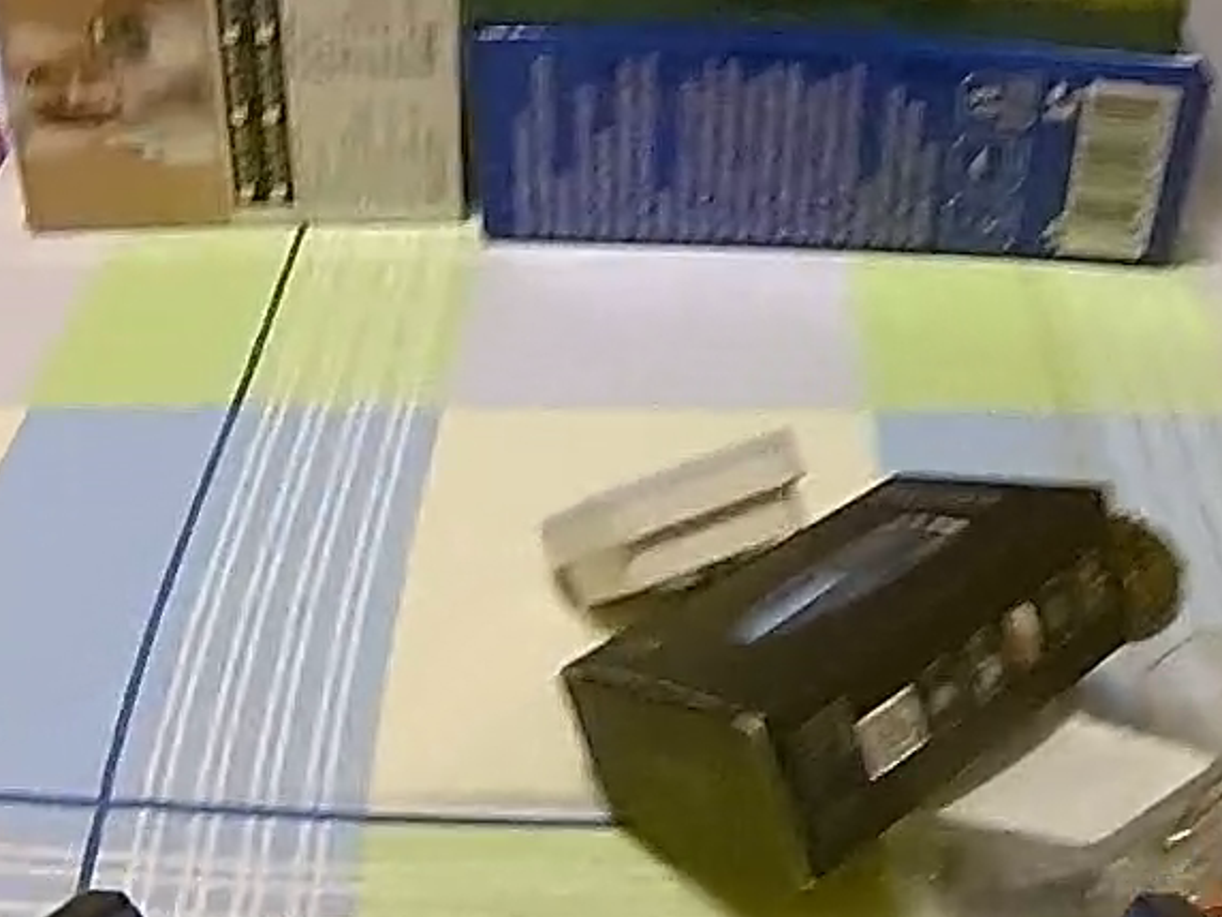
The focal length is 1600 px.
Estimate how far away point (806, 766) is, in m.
0.343
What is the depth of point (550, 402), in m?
0.542
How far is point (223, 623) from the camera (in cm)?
45.8
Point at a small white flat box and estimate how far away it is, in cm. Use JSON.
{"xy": [682, 520], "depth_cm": 42.1}
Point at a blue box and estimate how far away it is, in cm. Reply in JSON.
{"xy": [832, 135], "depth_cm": 58.7}
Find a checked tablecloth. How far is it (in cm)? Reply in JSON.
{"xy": [255, 541], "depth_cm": 48.4}
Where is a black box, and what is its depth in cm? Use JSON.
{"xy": [853, 670], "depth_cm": 35.0}
